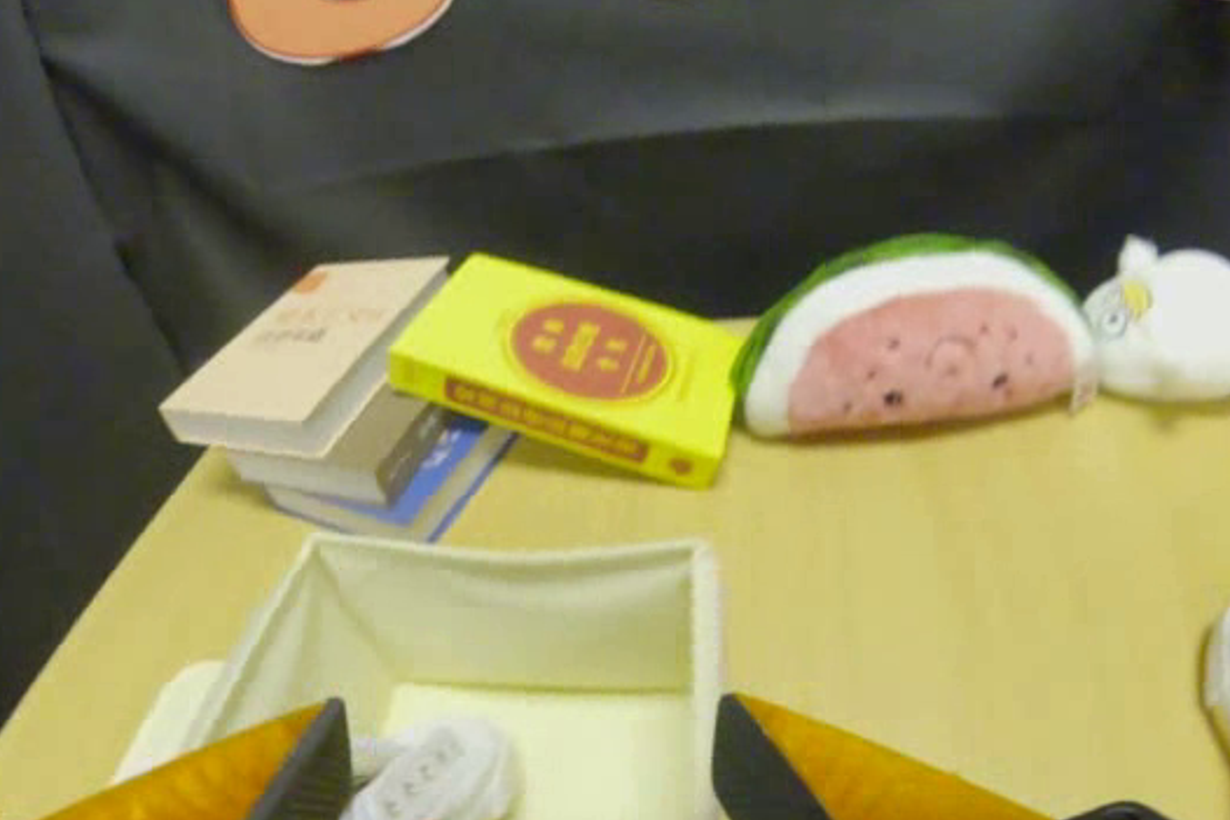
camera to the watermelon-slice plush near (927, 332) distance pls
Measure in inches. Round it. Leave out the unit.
20
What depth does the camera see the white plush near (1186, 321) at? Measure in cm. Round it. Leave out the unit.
45
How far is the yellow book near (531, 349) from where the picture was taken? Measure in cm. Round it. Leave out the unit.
59
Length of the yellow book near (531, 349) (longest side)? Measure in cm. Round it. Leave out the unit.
27
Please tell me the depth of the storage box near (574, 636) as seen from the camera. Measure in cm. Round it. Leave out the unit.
35
